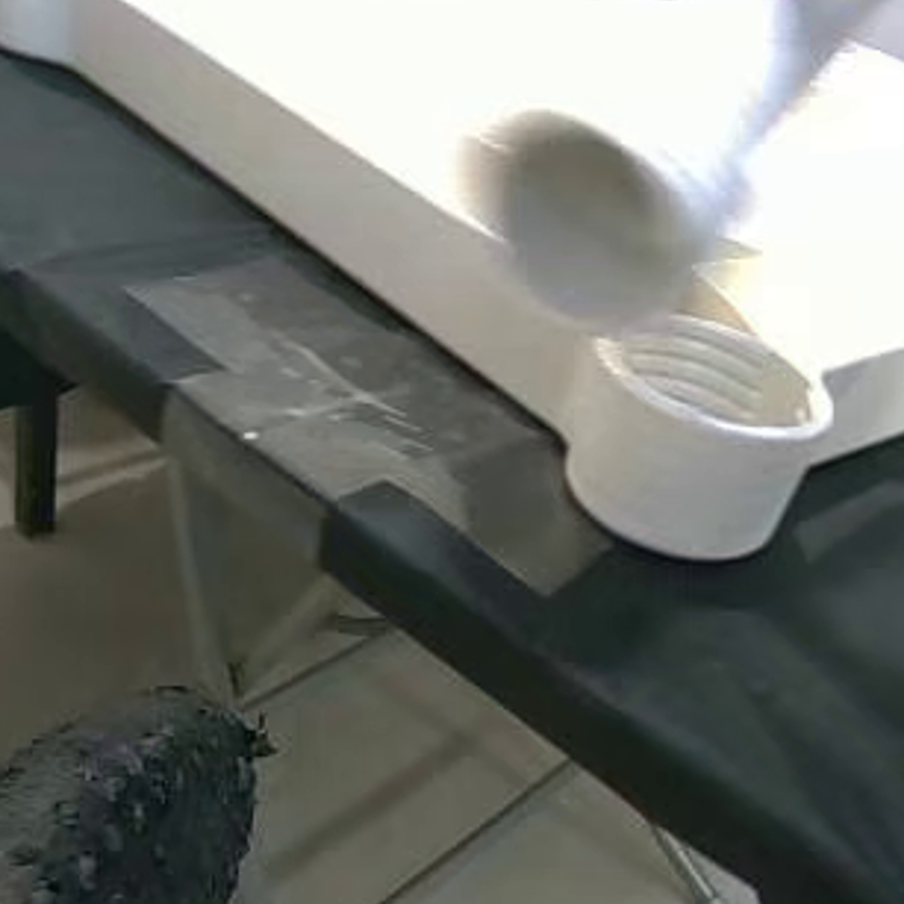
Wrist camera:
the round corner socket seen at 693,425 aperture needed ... 2.1in.
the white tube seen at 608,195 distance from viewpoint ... 7.3in.
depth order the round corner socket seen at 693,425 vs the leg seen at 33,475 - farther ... The leg.
